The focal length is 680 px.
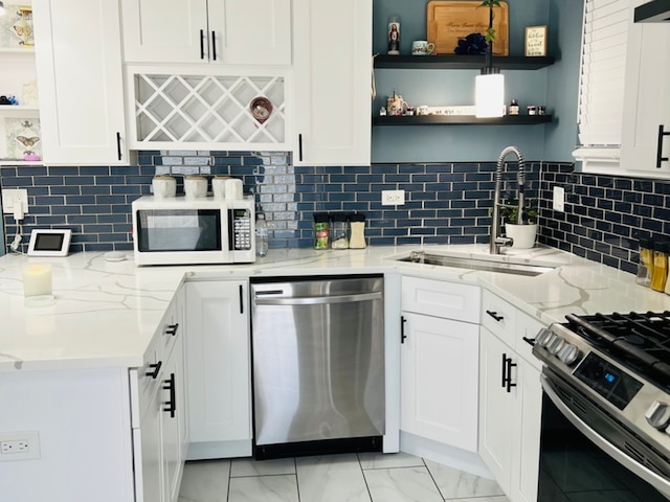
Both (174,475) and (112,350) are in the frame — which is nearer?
(112,350)

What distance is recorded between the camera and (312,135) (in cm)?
326

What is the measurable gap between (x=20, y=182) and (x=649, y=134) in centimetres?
292

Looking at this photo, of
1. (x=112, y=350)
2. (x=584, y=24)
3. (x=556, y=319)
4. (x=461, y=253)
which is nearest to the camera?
(x=112, y=350)

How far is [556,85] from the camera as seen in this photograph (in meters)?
3.49

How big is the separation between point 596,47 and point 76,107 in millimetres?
2316

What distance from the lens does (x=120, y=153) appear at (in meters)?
3.17

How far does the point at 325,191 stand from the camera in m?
3.64

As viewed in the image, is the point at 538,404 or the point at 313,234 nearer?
the point at 538,404

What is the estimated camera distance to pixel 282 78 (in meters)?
3.28

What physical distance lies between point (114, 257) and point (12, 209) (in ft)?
2.15

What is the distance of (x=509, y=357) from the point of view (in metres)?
2.55

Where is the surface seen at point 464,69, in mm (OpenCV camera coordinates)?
(687, -966, 3590)

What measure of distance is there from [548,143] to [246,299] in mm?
1824

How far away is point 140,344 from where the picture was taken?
187 cm

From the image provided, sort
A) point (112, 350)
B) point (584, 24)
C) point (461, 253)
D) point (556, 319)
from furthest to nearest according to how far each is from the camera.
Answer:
point (461, 253)
point (584, 24)
point (556, 319)
point (112, 350)

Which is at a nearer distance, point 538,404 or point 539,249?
point 538,404

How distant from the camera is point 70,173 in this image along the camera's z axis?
348 cm

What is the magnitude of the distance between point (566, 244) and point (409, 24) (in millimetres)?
1399

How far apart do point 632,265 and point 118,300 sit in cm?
207

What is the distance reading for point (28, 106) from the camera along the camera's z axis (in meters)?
3.20

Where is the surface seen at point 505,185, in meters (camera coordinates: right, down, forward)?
(0.93, -0.36, 3.69)

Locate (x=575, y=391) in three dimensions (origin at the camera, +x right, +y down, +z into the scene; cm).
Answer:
(66, 39, 185)
